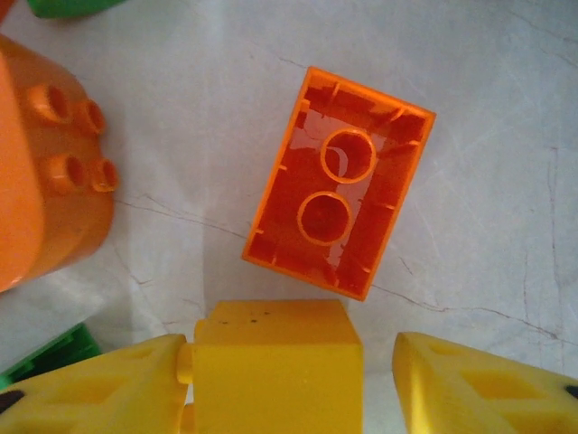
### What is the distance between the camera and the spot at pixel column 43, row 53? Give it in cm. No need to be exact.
10cm

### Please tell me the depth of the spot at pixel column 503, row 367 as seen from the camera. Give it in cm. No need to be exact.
7cm

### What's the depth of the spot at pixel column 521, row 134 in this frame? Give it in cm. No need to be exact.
10cm

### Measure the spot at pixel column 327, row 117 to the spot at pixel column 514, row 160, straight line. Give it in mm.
58mm

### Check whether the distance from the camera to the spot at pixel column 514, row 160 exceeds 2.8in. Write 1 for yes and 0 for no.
1

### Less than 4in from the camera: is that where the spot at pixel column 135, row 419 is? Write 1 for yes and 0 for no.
1

